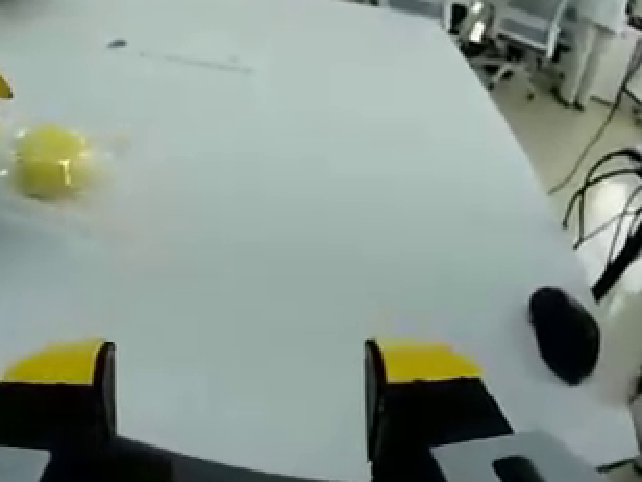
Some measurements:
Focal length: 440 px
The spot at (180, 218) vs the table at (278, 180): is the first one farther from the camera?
nope
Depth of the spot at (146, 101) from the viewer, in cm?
approx. 52.5 centimetres
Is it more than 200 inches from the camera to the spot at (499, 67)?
nope
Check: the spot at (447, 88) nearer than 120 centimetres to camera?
yep
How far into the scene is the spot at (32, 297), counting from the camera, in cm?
approx. 29.1 centimetres
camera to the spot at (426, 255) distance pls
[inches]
approx. 16.7 inches
